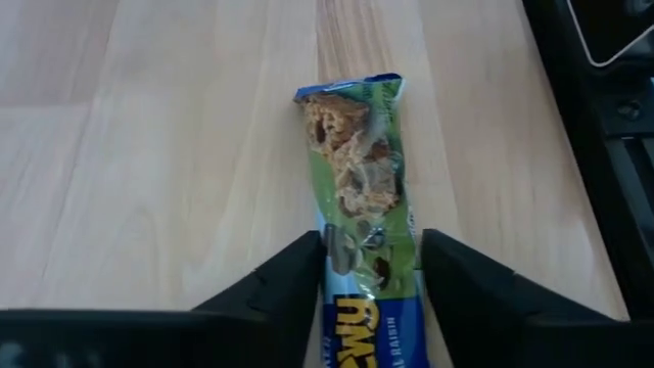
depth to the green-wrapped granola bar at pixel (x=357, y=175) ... 93 mm
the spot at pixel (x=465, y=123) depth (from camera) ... 118 mm
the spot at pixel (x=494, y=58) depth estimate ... 127 mm
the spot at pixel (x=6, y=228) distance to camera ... 108 mm
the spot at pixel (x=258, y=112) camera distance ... 121 mm
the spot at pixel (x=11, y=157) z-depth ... 117 mm
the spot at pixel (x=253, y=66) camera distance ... 127 mm
